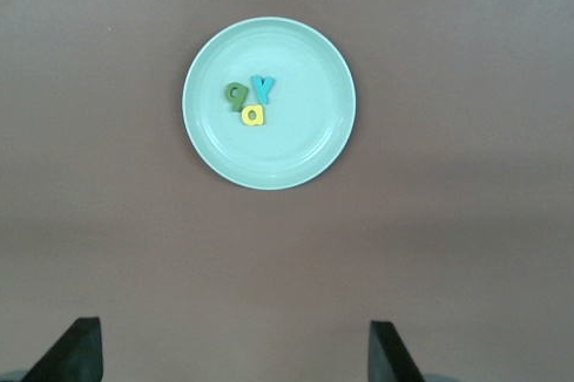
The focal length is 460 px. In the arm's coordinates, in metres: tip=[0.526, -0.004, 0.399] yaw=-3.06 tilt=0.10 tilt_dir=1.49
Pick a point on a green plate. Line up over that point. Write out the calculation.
Green plate: at (302, 147)
Going straight down, the gripper lands at: (262, 145)
Offset right in the image: about 0.049 m
Offset up in the image: about -0.002 m
Image right, in the arm's axes = (cos(yaw), sin(yaw)) = (cos(-3.06), sin(-3.06)) = (-0.997, -0.082)
Image up, in the arm's axes = (-sin(yaw), cos(yaw)) = (0.082, -0.997)
Move = offset right * image right + offset up * image up = 0.049 * (-0.997, -0.082) + (-0.002) * (0.082, -0.997) = (-0.049, -0.002) m
Goal = tip + move = (0.526, -0.004) + (-0.049, -0.002) = (0.477, -0.006) m
Distance to move = sqrt((-0.049)^2 + (-0.002)^2) = 0.049 m
Lined up already (within 0.02 m)? 0.049 >= 0.02, so no
